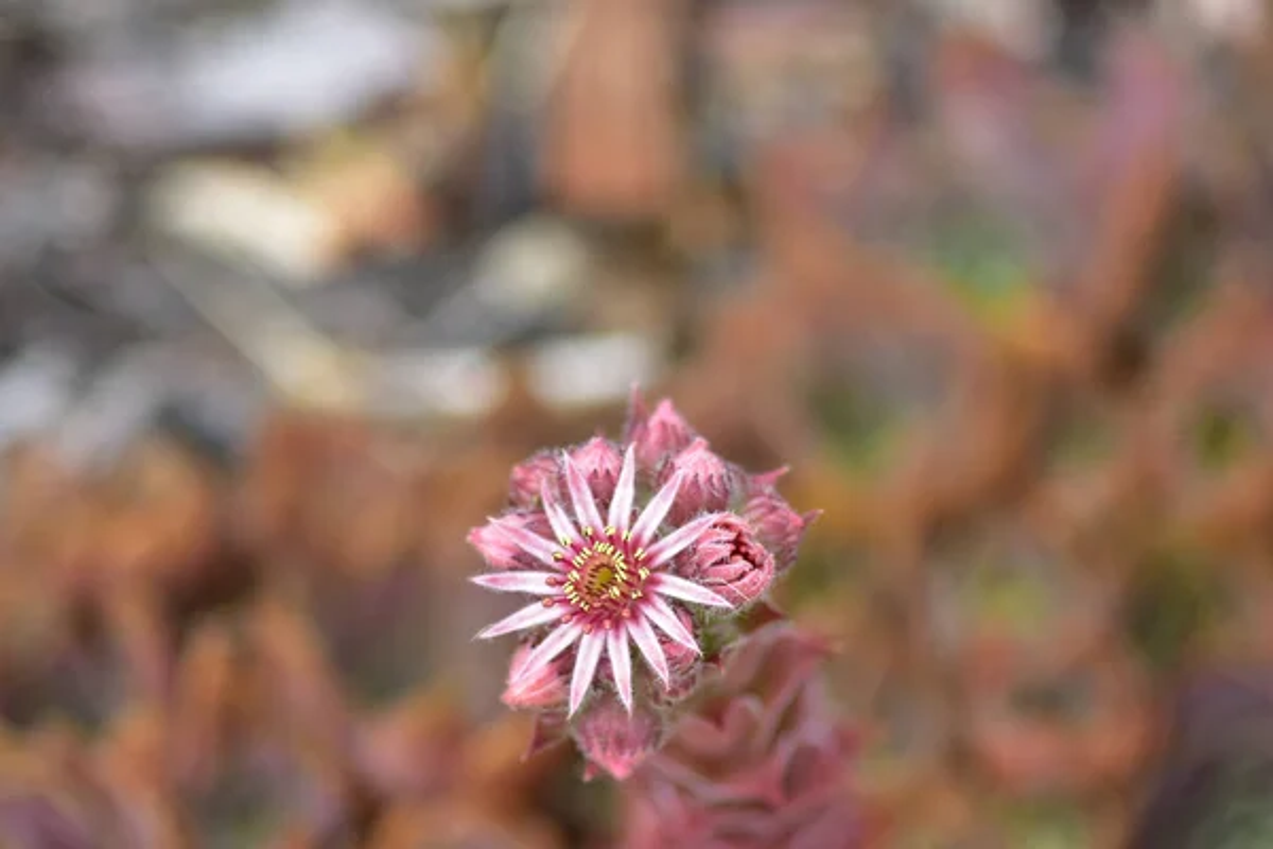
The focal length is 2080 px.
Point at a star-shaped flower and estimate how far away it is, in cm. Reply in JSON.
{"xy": [599, 578], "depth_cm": 17.6}
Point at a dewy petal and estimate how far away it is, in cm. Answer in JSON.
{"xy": [518, 582], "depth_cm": 18.0}
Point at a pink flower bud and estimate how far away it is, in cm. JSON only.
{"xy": [730, 561], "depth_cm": 17.5}
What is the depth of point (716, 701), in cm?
18.7
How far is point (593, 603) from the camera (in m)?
0.18
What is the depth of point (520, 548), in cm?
18.1
